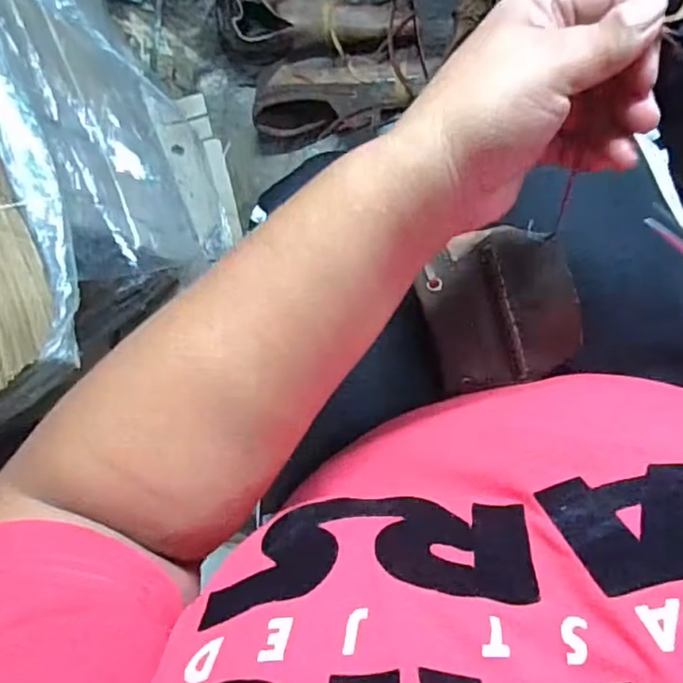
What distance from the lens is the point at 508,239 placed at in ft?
1.11

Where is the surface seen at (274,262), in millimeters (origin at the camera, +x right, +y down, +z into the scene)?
(-24, -29, 234)

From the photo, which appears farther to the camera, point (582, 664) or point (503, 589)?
point (503, 589)

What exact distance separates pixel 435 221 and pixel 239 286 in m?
0.08

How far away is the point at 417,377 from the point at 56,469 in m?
0.19

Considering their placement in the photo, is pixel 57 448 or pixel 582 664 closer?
pixel 582 664

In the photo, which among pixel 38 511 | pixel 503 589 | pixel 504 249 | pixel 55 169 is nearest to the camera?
pixel 503 589

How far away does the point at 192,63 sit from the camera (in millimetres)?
890

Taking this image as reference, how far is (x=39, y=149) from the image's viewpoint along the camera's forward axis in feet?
1.49

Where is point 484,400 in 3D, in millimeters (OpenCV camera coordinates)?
(83, 34, 334)

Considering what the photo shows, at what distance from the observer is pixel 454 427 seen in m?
0.30

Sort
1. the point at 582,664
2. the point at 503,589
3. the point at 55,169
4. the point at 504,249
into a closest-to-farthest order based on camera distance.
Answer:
1. the point at 582,664
2. the point at 503,589
3. the point at 504,249
4. the point at 55,169

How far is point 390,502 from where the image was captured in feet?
0.71

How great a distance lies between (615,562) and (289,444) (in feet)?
0.49

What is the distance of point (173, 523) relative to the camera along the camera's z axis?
0.25 meters

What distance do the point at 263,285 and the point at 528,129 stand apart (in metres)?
0.11

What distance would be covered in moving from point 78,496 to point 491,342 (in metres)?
0.22

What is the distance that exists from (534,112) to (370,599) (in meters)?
0.17

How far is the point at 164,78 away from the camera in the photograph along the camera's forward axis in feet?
2.91

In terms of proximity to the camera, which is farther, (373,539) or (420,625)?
(373,539)

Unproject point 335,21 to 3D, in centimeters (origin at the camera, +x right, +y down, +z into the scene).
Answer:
(-0.2, -39.9, 78.7)

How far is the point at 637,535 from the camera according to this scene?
0.561 feet

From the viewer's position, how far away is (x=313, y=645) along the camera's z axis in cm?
16.6
